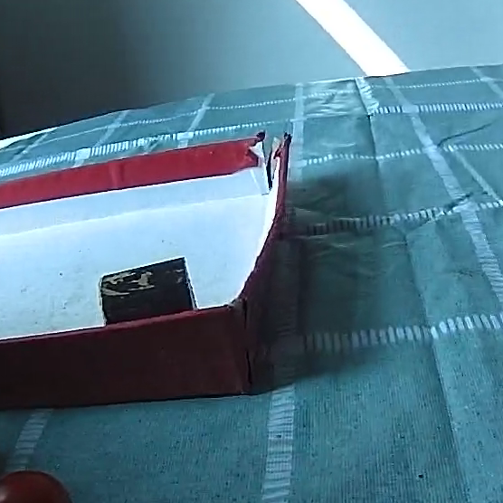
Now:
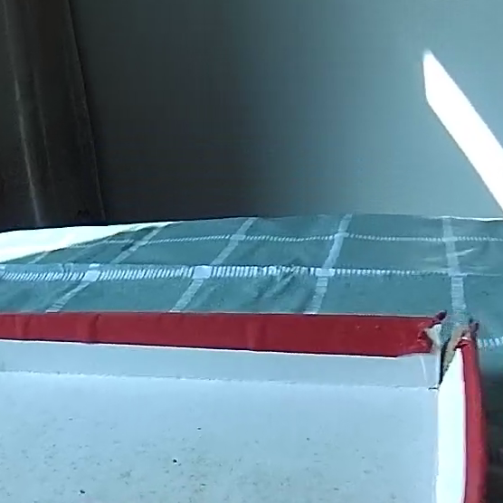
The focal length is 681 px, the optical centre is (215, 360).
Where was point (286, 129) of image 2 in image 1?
[162, 37]
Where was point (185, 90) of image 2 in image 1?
[64, 16]
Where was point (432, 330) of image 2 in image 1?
[256, 147]
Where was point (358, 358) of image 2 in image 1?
[200, 180]
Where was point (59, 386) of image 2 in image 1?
out of view
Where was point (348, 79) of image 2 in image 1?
out of view
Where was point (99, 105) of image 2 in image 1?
out of view
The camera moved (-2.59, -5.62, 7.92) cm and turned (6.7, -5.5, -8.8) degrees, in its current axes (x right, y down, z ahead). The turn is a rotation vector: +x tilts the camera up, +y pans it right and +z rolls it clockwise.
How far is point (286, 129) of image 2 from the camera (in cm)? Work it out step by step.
Match in image 1: (162, 37)
Lens distortion: too large to triangulate
Estimated depth ~ 115.4 cm
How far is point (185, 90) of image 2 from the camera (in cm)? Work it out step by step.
Match in image 1: (64, 16)
Lens distortion: too large to triangulate
Estimated depth ~ 121.9 cm
